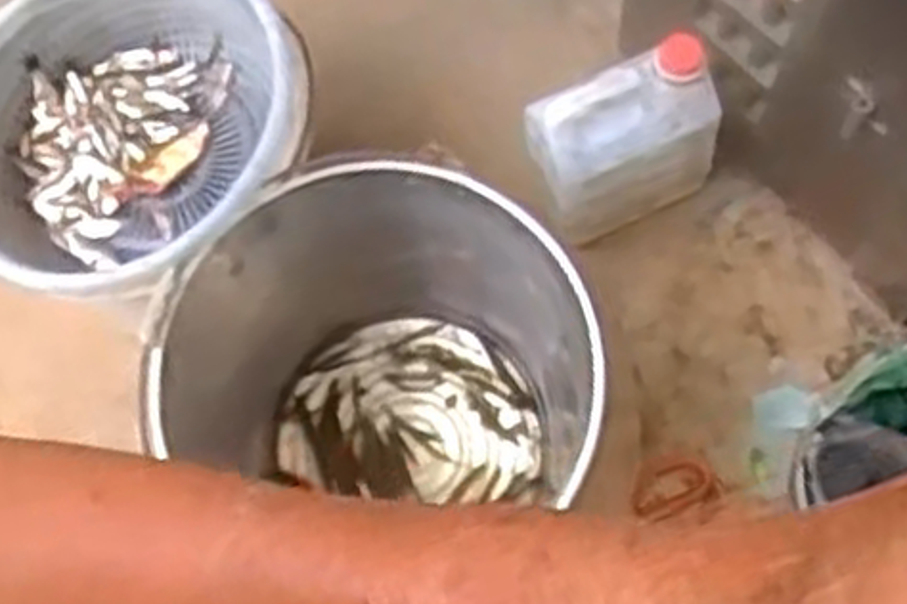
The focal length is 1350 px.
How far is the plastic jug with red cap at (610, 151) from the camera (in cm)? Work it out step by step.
Edges: (542, 180), (718, 96)
True size ~ 17.9 cm
Size in pixels = sqrt((718 - 542)**2 + (180 - 96)**2) = 195 px
Depth = focal length * true size / size in pixels = 1350 * 17.9 / 195 = 123.9 cm
